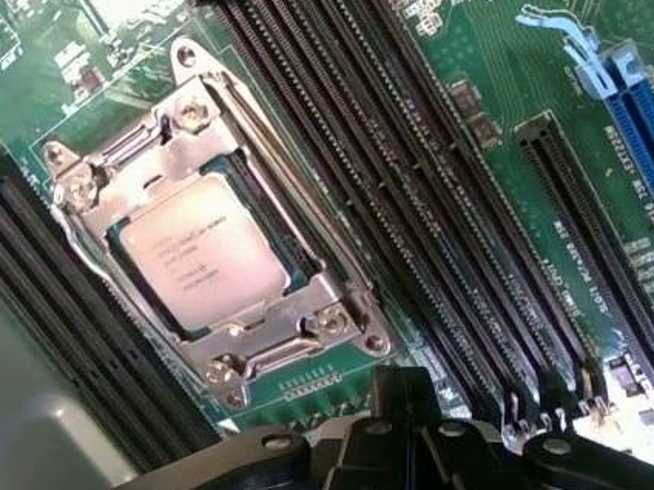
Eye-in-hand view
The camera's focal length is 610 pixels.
> Between the surface at <253, 479> and the surface at <520, 100>, what's closest to the camera?
surface at <253, 479>
> closer to camera: the surface at <409, 48> or the surface at <184, 310>?
surface at <409, 48>
> Depth to the surface at <42, 142>, please. [cm] Leave out the unit.
18.5
> Tell me the distance from the camera to the surface at <218, 114>. [cm] Leave out the unit.
15.7
> How far is it from the surface at <218, 114> over to the surface at <184, 310> in cm? Leave out the unit.
6.2
> Estimate the camera's range to the surface at <113, 222>. [cm] Leave out the unit.
18.1
